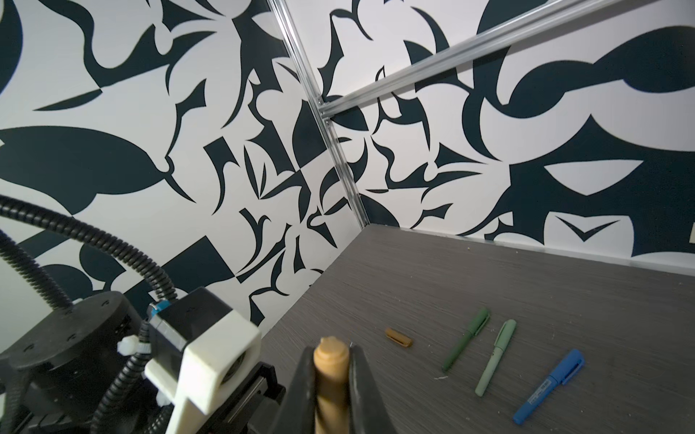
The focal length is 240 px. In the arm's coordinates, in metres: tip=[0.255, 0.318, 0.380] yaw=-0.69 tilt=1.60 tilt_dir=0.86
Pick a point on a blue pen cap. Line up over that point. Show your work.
Blue pen cap: pixel (570, 365)
Spot straight below the gripper: (329, 358)
Gap right in the picture ≈ 0.215 m
Gap up in the picture ≈ 0.163 m (as if seen from straight overhead; perspective puts the point's pixel below the landing spot)
Picture right, in the arm's axes = (cos(yaw), sin(yaw)) = (cos(-0.69), sin(-0.69)) = (0.771, -0.637)
Picture up, in the arm's axes = (-sin(yaw), cos(yaw)) = (0.637, 0.771)
Move = gap right · picture right + gap up · picture up = 0.215 · (0.771, -0.637) + 0.163 · (0.637, 0.771) = (0.270, -0.011) m
New position = tip + move = (0.255, 0.318) + (0.270, -0.011) = (0.525, 0.307) m
Distance to move = √(0.270² + (-0.011)²) = 0.270 m
Lined up before moving (within 0.02 m)? 0.270 ≥ 0.02, so no
